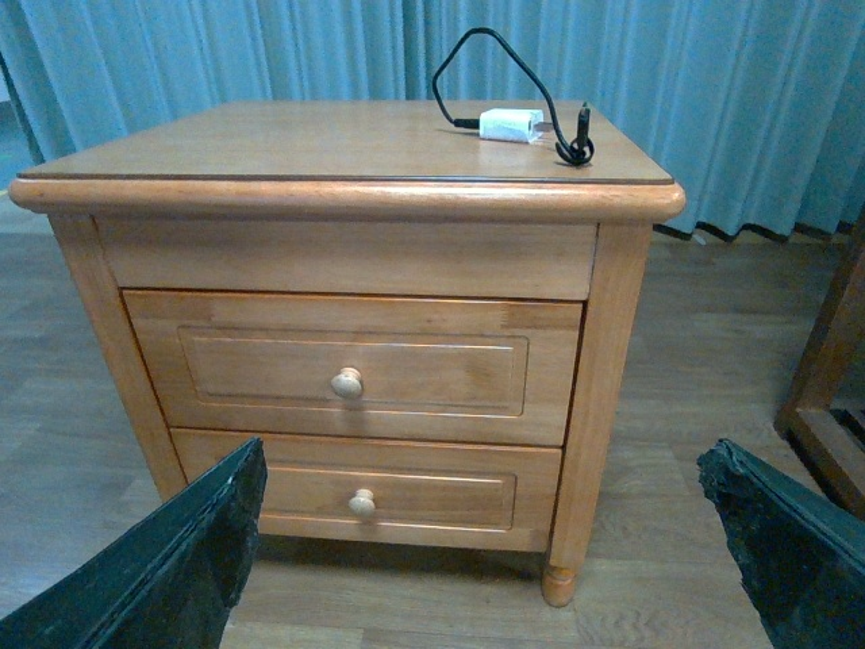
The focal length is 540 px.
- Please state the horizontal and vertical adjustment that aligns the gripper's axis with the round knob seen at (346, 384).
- The gripper should go 7.9cm left and 18.6cm down.
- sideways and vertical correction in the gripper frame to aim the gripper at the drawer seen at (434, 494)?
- Go 0.8cm left and 32.8cm down.
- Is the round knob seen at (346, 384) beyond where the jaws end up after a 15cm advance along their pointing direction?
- yes
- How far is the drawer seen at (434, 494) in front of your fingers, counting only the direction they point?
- Looks like 29.6cm.
